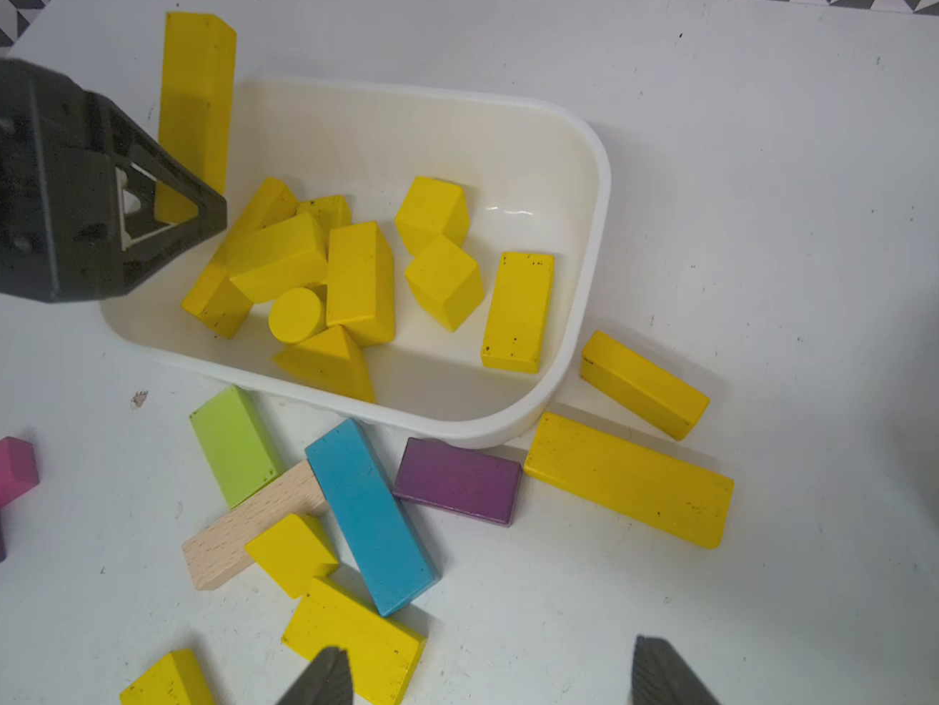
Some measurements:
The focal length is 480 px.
(1) If the camera had to face the bar at pixel x=196, y=93 squarely, which way would it rotate, left or right?
Solution: left
(2) On which side of the bar at pixel x=196, y=93, right or left as the camera sees it, should a brace go so it doesn't tip when the gripper pulls it sideways?
Solution: right
